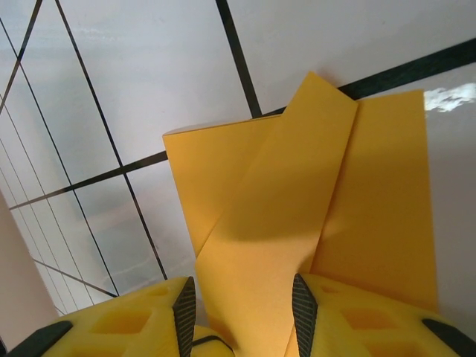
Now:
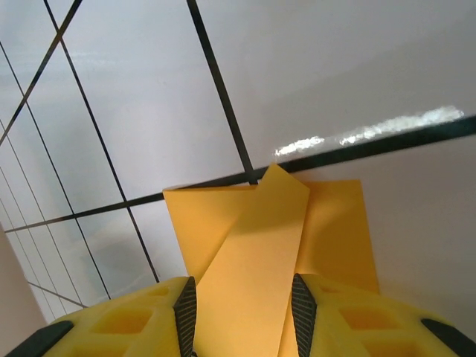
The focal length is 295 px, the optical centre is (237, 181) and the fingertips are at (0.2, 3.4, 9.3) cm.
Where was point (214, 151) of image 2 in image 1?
[216, 93]
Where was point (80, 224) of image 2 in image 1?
[78, 196]
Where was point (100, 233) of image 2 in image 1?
[98, 205]
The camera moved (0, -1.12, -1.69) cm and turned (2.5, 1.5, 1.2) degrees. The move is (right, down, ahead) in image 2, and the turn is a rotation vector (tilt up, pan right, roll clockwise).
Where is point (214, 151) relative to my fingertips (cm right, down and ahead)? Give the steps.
Same point in image 1: (216, 93)
Lens distortion: small
With the camera's turn undone = (216, 93) rotated by (-2.5, -1.5, -1.2) degrees = (207, 107)
Disparity in y = 107 - 151 = -44 px
Pixels from centre = 107 - 181 = -74 px
Depth = (focal length · move down - pixels from centre · move ahead) / disparity = (295 · (-1.12) - (-74) · (-1.69)) / (-44) = (-330.4 - 125.06) / (-44) = -455.46 / (-44) = 10.4 cm
Right of the camera = (x - centre x) · depth / focal length = (214 - 237) · 10.4 / 295 = -0.8 cm
Down from the camera = (y - centre y) · depth / focal length = (151 - 181) · 10.4 / 295 = -1.1 cm
From the fingertips = (right, down, depth) - fingertips = (-0.8, -1.1, 10.4) - (0.2, 3.4, 9.3) = (-1.0, -4.5, 1.1) cm
Between the fingers? no
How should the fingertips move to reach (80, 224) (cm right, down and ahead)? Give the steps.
Same point in image 1: (78, 196)
Lens distortion: small
With the camera's turn undone = (78, 196) rotated by (-2.5, -1.5, -1.2) degrees = (68, 213)
Disparity in x = 68 - 80 = -12 px
Pixels from centre = 68 - 237 = -169 px
Depth = (focal length · move right - pixels from centre · move ahead) / disparity = (295 · 0 - (-169) · (-1.69)) / (-12) = (0 - 285.61) / (-12) = -285.61 / (-12) = 23.8 cm
Right of the camera = (x - centre x) · depth / focal length = (80 - 237) · 23.8 / 295 = -12.7 cm
Down from the camera = (y - centre y) · depth / focal length = (224 - 181) · 23.8 / 295 = 3.5 cm
From the fingertips = (right, down, depth) - fingertips = (-12.7, 3.5, 23.8) - (0.2, 3.4, 9.3) = (-12.9, 0.1, 14.5) cm
Between the fingers? no
